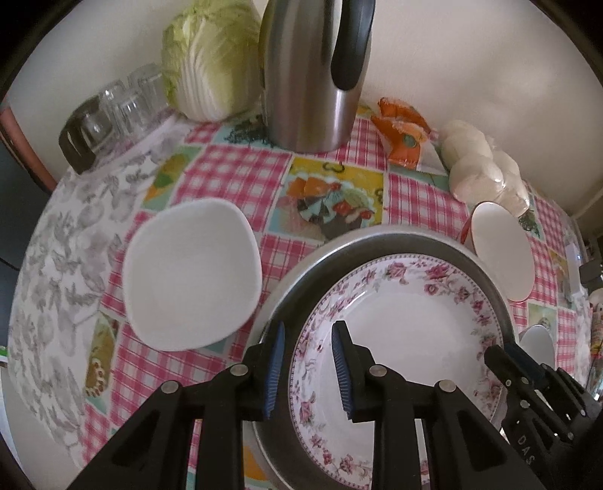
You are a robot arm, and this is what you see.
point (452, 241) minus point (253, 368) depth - 0.087 metres.
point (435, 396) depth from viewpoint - 0.062 metres.
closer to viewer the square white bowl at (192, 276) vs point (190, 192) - The square white bowl at (192, 276).
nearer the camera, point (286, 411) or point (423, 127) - Point (286, 411).
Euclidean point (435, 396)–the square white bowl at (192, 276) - 0.213 metres.
